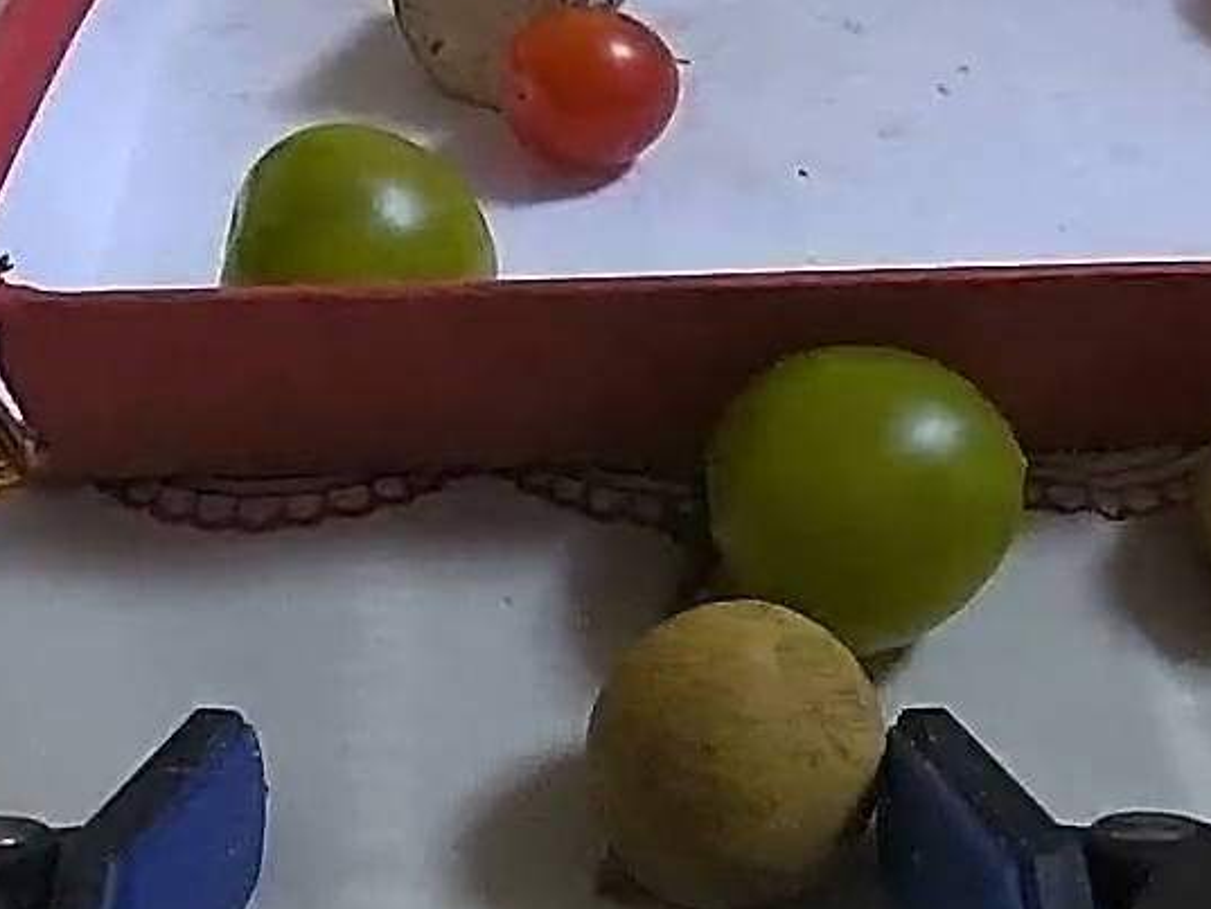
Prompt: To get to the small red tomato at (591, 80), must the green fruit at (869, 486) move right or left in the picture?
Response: Left.

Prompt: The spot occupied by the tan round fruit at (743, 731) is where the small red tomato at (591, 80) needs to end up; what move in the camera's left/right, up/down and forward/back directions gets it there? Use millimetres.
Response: 12 mm to the right / 73 mm down / 107 mm back.

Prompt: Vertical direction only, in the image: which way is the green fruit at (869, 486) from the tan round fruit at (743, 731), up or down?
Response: Up.

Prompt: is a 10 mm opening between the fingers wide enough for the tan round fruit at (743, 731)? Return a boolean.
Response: False

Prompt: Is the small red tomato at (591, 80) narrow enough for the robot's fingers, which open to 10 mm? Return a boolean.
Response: False

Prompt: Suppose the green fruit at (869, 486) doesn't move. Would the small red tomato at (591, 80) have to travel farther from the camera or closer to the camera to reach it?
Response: Closer.

